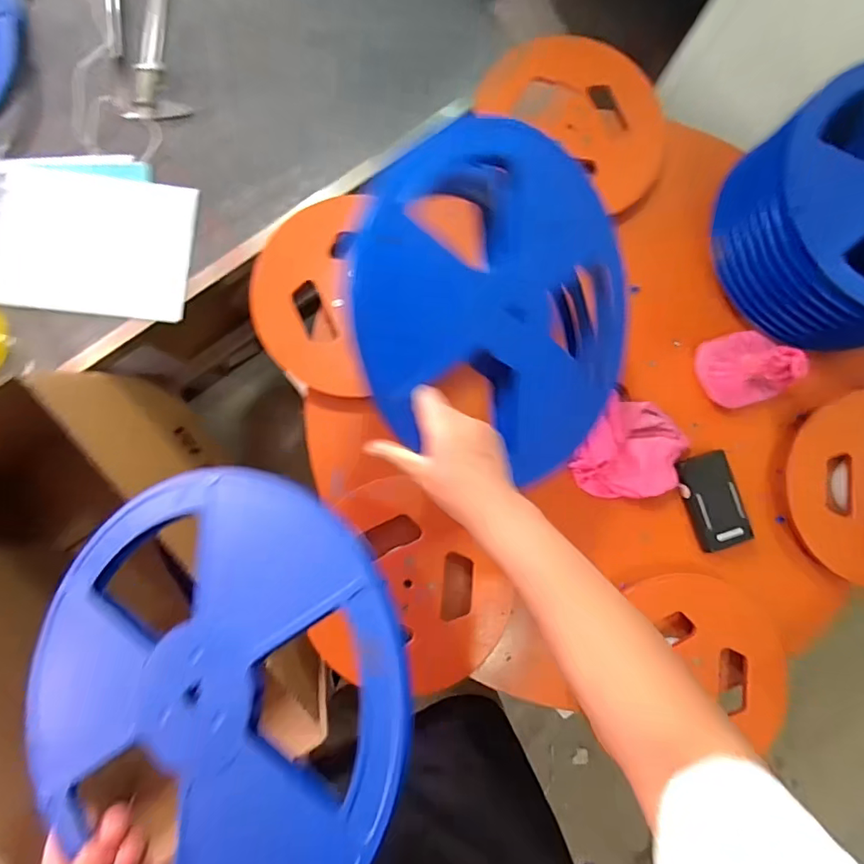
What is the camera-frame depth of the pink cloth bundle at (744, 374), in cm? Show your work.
Edge pixels: (699, 382), (804, 352)
Actual size across the line of sight: about 15.0 cm
Size in pixels = sqrt((804 - 699)^2 + (382 - 352)^2) = 109 px
Focal length: about 500 px
Distance = focal length * actual size / size in pixels = 500 * 15.0 / 109 = 68.8 cm
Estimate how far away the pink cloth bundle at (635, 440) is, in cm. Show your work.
Edge pixels: (655, 407), (598, 498)
Actual size across the line of sight: about 15.2 cm
Size in pixels = sqrt((655 - 598)^2 + (498 - 407)^2) = 107 px
Distance = focal length * actual size / size in pixels = 500 * 15.2 / 107 = 71.0 cm
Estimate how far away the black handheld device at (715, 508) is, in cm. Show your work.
Edge pixels: (695, 455), (728, 548)
Actual size across the line of sight: about 13.8 cm
Size in pixels = sqrt((728 - 695)^2 + (548 - 455)^2) = 99 px
Distance = focal length * actual size / size in pixels = 500 * 13.8 / 99 = 69.7 cm
